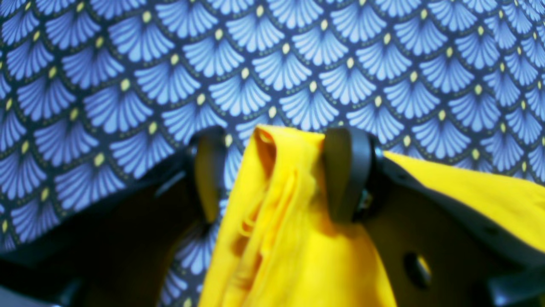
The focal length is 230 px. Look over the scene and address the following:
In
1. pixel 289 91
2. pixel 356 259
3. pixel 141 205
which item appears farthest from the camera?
pixel 289 91

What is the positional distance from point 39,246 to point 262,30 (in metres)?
0.141

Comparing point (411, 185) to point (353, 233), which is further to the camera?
point (353, 233)

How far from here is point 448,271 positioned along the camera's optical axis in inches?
2.22

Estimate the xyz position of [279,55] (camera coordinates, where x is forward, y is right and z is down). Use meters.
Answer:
(0.140, 0.001, -0.061)

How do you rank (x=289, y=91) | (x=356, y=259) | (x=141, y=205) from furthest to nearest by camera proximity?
1. (x=289, y=91)
2. (x=356, y=259)
3. (x=141, y=205)

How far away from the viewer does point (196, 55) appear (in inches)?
5.35

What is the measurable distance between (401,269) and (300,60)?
0.388ft

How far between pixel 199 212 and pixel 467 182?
137 mm

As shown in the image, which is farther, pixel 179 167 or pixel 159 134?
pixel 159 134

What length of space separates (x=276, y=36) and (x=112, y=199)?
12.5 cm

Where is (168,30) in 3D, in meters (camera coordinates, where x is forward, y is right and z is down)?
(0.136, -0.064, -0.074)

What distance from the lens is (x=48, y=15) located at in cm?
13.1

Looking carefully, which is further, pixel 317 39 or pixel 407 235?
pixel 317 39

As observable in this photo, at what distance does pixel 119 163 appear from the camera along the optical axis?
122 millimetres

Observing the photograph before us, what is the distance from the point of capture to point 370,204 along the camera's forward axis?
0.087m

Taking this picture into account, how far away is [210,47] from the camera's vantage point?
0.451 ft

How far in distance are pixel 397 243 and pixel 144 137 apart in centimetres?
12.8

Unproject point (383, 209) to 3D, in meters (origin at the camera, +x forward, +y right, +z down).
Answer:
(0.080, 0.037, 0.018)

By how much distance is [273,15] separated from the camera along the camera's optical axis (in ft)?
0.469

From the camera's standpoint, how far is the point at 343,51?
0.142 metres

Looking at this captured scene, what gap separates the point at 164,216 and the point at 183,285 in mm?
59

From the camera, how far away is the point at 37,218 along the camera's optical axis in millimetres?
114
